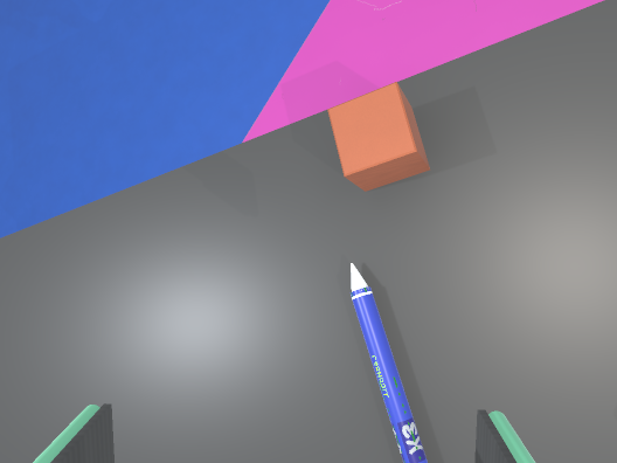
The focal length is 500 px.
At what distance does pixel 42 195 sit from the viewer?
1498 mm

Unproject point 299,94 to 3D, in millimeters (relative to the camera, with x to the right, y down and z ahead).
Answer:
(-5, -85, 305)

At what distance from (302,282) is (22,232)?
236mm

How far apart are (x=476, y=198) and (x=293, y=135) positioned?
0.375ft

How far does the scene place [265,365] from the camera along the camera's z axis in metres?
0.29

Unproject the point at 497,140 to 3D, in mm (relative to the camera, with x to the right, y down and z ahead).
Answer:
(97, -47, 255)

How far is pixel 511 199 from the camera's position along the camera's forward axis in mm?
248

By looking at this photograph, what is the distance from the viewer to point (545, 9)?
0.832ft

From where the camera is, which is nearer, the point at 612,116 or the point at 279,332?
the point at 612,116

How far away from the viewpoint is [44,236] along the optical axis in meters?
0.38

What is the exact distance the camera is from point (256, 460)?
0.28 meters

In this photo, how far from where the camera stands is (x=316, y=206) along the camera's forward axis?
0.953 feet

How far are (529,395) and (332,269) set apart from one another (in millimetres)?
116

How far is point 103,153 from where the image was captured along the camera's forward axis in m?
1.42

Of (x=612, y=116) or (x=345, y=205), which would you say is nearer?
(x=612, y=116)

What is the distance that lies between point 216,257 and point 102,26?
4.782 ft
